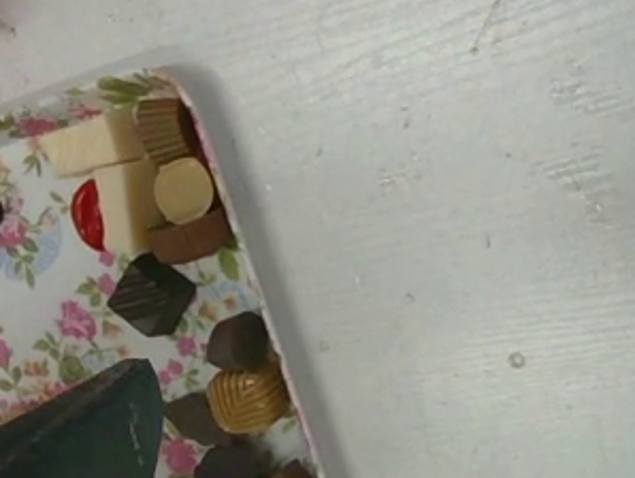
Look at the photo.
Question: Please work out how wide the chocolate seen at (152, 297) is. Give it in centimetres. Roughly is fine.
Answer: 3 cm.

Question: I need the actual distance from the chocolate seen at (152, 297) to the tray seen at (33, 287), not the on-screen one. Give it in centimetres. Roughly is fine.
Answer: 7 cm.

